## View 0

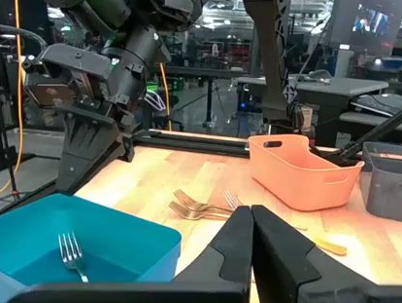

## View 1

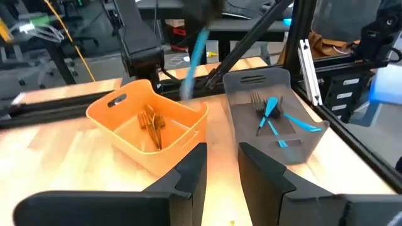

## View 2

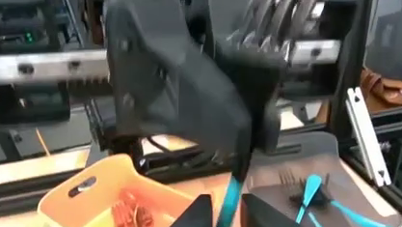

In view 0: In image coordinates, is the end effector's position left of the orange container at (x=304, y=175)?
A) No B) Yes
B
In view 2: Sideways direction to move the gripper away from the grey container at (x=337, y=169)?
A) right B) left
B
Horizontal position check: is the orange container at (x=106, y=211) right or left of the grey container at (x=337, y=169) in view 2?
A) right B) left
B
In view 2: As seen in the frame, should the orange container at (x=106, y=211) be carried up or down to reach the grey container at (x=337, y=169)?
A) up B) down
A
